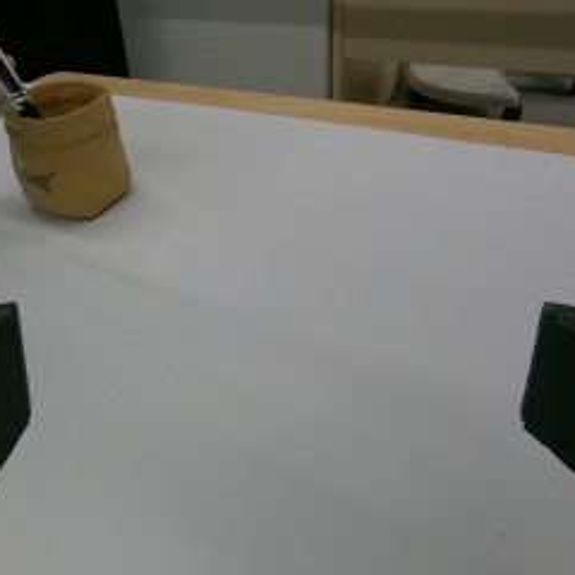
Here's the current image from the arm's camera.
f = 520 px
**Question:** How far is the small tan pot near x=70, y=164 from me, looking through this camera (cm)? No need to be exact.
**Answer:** 35 centimetres

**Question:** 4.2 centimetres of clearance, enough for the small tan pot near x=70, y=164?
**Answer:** nope

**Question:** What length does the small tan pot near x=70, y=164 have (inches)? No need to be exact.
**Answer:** 4 inches

